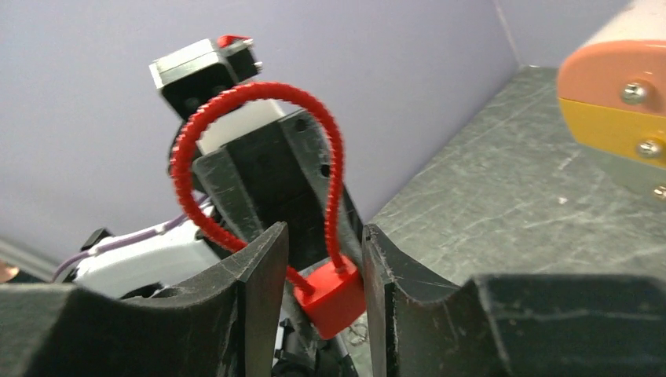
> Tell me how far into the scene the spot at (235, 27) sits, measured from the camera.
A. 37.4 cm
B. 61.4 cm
B.
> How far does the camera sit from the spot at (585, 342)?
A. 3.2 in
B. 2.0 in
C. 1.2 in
C.
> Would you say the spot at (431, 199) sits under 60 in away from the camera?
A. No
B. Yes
B.
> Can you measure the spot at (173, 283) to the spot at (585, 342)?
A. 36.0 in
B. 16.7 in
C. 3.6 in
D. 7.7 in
B.
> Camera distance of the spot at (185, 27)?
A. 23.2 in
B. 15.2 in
A.
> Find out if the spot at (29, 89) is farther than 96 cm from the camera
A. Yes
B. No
B.
